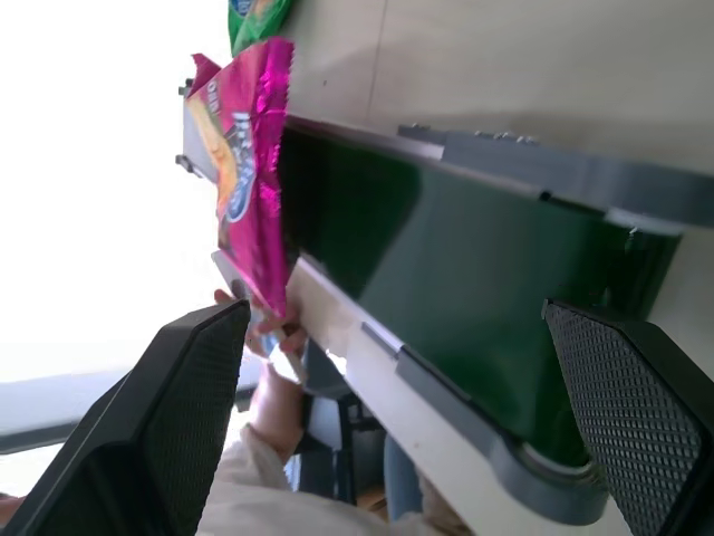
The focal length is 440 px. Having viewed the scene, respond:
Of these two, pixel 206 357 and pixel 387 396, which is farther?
pixel 387 396

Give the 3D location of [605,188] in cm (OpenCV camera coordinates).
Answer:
(6.0, -2.0, 10.5)

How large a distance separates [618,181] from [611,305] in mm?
32

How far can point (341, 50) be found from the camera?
1.219 feet

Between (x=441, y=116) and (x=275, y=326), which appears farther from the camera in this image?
(x=275, y=326)

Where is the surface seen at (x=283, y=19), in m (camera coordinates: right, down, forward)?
(-0.079, -0.277, 0.473)

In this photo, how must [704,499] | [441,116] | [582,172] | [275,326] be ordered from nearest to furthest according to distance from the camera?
[704,499] < [582,172] < [441,116] < [275,326]

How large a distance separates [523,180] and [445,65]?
166 mm

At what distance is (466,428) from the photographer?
6.15 inches

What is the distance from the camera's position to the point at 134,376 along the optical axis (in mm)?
66

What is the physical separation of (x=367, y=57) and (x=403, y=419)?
274 mm

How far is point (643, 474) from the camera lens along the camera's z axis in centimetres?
6.8

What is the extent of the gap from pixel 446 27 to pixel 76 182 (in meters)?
0.838

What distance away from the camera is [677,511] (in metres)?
0.061

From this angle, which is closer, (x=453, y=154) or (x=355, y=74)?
(x=453, y=154)

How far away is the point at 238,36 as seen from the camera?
540 millimetres

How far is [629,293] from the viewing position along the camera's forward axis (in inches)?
4.34

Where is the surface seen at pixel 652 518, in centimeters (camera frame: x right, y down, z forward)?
(4.5, 3.7, 6.6)

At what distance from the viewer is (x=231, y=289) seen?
0.499 metres

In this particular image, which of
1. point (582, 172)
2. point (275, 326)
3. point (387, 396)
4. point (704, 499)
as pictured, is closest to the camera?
point (704, 499)

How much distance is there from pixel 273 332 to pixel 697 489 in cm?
42.3

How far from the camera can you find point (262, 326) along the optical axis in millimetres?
457
